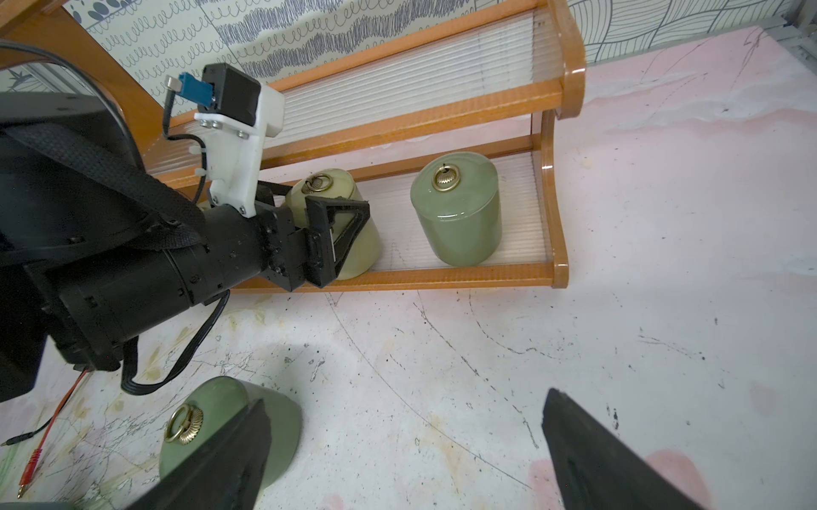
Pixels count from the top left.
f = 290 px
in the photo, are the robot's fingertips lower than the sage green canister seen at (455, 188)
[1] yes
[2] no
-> 1
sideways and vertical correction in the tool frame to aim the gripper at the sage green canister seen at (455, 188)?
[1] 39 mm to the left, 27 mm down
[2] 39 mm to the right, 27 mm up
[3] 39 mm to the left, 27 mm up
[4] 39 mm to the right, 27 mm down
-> 2
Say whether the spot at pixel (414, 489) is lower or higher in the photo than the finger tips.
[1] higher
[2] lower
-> 2
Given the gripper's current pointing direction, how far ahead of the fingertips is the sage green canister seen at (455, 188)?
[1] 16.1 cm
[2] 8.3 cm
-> 1
